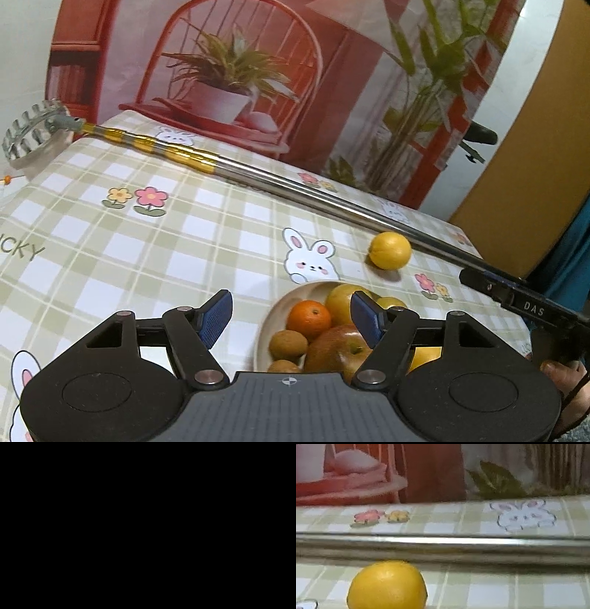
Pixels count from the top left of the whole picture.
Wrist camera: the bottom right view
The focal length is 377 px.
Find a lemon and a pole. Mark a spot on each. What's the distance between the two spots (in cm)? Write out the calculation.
Lemon: at (386, 602), depth ≈ 27.5 cm
Pole: at (458, 545), depth ≈ 35.0 cm
Difference across the image ≈ 7.8 cm
Depth difference = 35.0 - 27.5 = 7.5 cm
Distance = √(difference across the image² + depth difference²) = √(7.8² + 7.5²) = 10.8 cm
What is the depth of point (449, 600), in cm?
31.9
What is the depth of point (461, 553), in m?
0.349
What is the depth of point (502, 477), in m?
0.675
